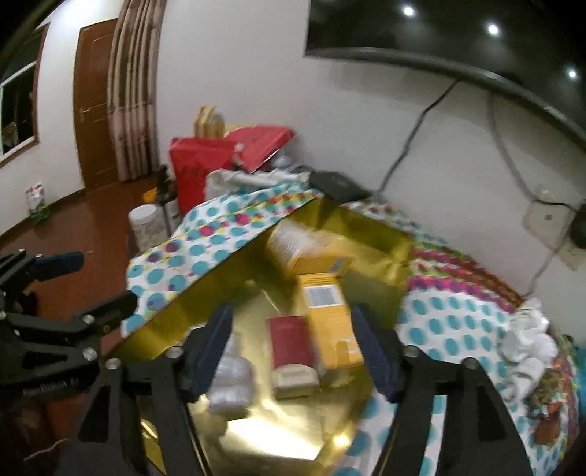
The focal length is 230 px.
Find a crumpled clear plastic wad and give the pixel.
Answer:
(231,381)

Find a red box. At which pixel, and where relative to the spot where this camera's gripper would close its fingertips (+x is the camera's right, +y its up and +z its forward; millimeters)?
[291, 344], offset (-2, -34, 27)

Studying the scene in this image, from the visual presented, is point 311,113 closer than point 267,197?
No

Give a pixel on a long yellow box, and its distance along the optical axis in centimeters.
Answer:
[330, 318], 15.4 centimeters

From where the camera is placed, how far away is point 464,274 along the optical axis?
0.298 m

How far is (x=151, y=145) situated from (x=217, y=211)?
94.23 inches

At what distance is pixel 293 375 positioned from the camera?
5.40 inches

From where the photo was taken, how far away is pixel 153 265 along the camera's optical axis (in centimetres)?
24.9

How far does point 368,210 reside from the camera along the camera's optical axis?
42.8 centimetres

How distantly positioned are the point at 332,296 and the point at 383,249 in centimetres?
16.9

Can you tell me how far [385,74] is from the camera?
0.329 meters

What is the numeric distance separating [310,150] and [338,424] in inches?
23.02

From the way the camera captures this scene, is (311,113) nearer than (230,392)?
No

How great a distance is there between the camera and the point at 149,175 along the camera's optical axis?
2.150 meters

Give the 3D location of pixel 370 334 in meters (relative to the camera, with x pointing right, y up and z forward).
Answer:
(0.033, -0.036, 0.086)

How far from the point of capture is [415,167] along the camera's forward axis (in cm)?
37.9

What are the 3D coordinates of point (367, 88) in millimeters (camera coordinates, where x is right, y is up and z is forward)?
(161, 345, 374)

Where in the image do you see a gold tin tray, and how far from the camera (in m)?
(366, 234), 0.308 m

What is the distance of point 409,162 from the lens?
15.16 inches

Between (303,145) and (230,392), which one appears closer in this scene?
(230,392)

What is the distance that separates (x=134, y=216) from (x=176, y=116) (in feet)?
4.380
